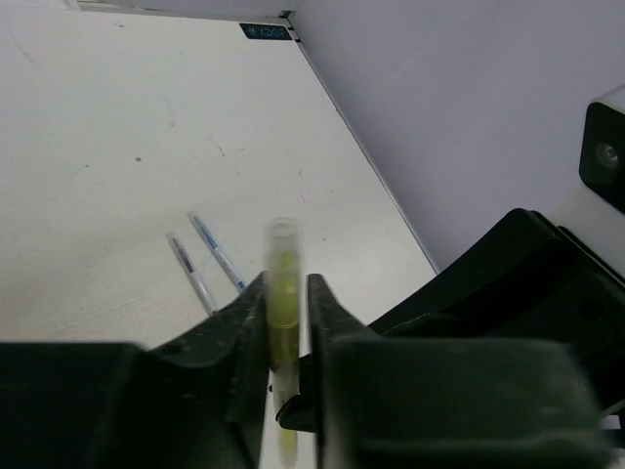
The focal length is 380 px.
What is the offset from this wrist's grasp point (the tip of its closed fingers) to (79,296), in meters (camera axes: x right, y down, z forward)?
(-0.207, 0.038, 0.209)

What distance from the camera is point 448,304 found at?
0.491 feet

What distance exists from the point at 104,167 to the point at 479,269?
0.40 metres

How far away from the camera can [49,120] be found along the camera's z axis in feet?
1.32

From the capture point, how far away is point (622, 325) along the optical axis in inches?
4.47

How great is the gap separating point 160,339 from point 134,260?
87 mm

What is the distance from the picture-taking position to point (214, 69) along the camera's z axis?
56.8 centimetres

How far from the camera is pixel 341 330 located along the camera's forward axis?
0.09 meters

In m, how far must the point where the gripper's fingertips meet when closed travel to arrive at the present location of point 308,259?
0.38

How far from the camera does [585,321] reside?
0.396 feet

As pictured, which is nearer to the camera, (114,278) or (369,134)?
(114,278)

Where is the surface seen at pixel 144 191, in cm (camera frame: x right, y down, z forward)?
(-18.3, -5.3, 43.4)

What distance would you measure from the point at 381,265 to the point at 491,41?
36.7cm

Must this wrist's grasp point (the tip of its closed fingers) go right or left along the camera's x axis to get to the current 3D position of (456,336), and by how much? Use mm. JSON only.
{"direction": "right", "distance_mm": 66}

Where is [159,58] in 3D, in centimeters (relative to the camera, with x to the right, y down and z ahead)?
(-19.8, -24.6, 51.9)

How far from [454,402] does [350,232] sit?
0.56m

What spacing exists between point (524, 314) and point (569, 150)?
0.52 meters

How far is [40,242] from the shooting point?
0.36 m

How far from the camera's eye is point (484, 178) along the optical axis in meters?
0.62

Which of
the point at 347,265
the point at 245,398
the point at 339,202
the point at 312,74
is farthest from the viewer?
the point at 312,74

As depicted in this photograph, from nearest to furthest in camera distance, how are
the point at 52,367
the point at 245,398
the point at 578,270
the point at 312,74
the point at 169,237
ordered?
the point at 52,367 → the point at 245,398 → the point at 578,270 → the point at 169,237 → the point at 312,74

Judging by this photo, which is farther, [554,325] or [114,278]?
[114,278]

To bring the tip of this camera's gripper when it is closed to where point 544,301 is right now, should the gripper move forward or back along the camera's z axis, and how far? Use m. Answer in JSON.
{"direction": "back", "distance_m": 0.018}

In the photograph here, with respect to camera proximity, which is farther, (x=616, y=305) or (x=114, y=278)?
(x=114, y=278)

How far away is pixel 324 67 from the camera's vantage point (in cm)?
75.6

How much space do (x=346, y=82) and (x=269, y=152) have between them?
0.28 meters

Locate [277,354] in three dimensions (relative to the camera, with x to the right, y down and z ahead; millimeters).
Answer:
(-9, 39, 129)
